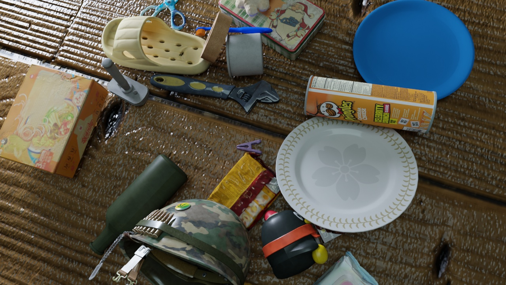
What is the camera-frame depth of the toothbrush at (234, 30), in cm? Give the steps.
Opposite edges: (196, 31), (272, 31)
True span across the line of sight ≈ 15.7 cm
Apparent span = 272 − 196 = 76 px
Focal length ≈ 360 px
Depth = focal length × true span / apparent span = 360 × 15.7 / 76 = 74.4 cm
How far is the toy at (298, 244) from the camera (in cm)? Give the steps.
Opposite edges: (266, 214), (292, 276)
True span across the line of sight ≈ 11.3 cm
Apparent span = √((292 − 266)² + (276 − 214)²) = 67 px
Depth = focal length × true span / apparent span = 360 × 11.3 / 67 = 60.7 cm
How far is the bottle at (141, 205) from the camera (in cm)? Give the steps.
Opposite edges: (175, 164), (92, 251)
True span across the line of sight ≈ 22.1 cm
Apparent span = √((175 − 92)² + (251 − 164)²) = 120 px
Depth = focal length × true span / apparent span = 360 × 22.1 / 120 = 66.3 cm
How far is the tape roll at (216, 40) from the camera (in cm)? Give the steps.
Opposite edges: (226, 14), (207, 60)
True span across the line of sight ≈ 9.6 cm
Apparent span = √((226 − 207)² + (60 − 14)²) = 50 px
Depth = focal length × true span / apparent span = 360 × 9.6 / 50 = 69.1 cm
